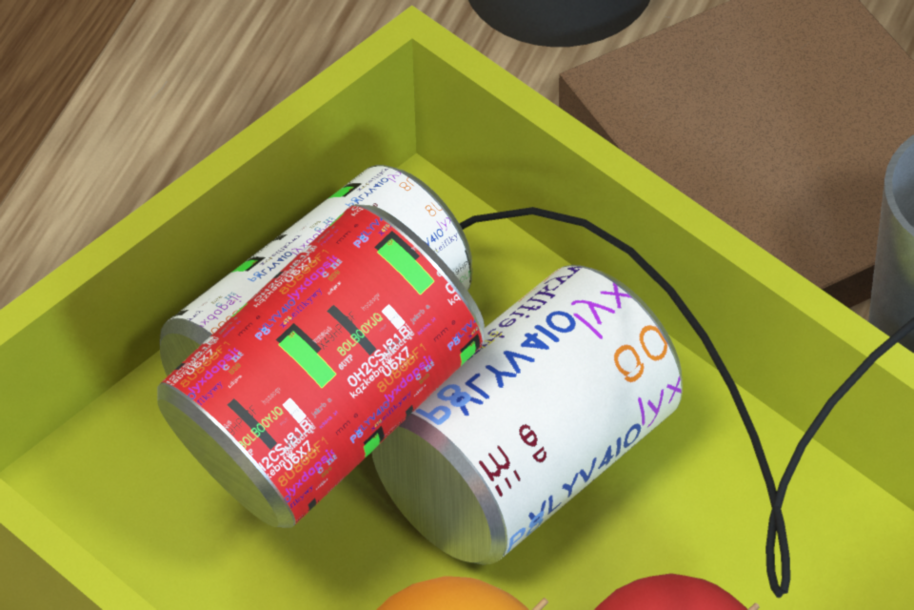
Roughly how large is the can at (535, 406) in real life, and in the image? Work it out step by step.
Real size ≈ 12.7 cm
Opposite edges: (406, 517), (650, 309)
Apparent size = √((650 − 406)² + (517 − 309)²) = 321 px
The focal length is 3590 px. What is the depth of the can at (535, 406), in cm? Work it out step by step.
Depth = focal length × real size ÷ apparent size = 3590 × 12.7 ÷ 321 = 142.0 cm
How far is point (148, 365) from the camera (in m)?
1.493
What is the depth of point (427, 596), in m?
1.321
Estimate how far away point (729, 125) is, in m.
1.547
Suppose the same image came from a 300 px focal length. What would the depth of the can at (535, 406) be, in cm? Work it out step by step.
Depth = focal length × real size ÷ apparent size = 300 × 12.7 ÷ 321 = 11.9 cm
